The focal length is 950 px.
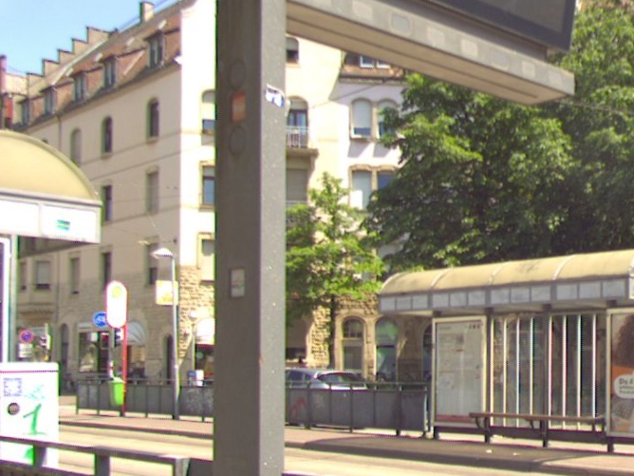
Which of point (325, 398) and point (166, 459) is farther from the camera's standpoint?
point (325, 398)

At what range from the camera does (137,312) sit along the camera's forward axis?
1936 inches

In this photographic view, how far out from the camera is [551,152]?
24872mm

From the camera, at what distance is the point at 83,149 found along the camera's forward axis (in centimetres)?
5561

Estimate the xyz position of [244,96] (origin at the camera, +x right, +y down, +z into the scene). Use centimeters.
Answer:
(-24, -48, 351)

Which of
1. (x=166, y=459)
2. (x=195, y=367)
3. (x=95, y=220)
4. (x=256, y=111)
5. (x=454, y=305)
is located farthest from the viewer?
(x=195, y=367)

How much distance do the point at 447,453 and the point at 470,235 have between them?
1552 cm

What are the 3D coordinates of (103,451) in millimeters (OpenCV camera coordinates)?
(-874, 879, 4199)

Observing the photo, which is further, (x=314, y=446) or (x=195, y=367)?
(x=195, y=367)

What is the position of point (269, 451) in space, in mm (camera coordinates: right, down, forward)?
(-830, 3656, 17000)

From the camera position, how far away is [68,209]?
25.3 ft

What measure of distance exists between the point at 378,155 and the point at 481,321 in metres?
31.8

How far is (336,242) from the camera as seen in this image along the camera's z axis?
43.9 m

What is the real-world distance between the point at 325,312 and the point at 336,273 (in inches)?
189

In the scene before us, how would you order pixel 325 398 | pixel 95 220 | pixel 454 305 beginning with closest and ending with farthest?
pixel 95 220
pixel 454 305
pixel 325 398

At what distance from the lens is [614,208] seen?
22806 millimetres

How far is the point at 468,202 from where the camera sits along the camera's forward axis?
29449 mm

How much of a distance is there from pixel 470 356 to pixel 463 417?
40.1 inches

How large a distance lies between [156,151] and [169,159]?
1.44 meters

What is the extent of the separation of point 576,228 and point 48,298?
126 feet

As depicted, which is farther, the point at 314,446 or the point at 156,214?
the point at 156,214

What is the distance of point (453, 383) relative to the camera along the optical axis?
1617cm

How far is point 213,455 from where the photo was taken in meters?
16.4
